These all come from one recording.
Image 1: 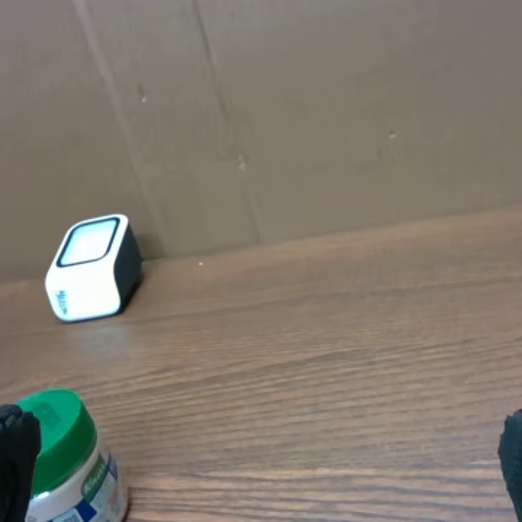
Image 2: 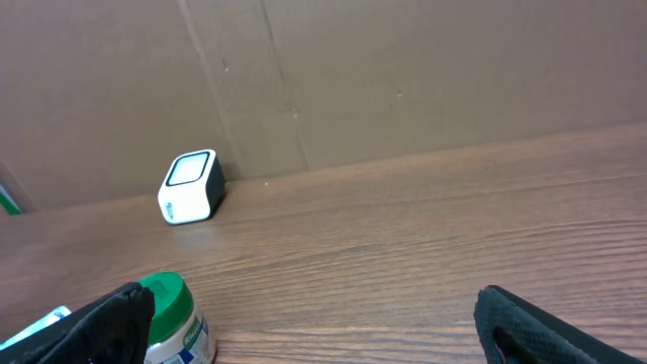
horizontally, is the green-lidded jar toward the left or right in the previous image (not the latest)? left
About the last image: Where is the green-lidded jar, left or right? left
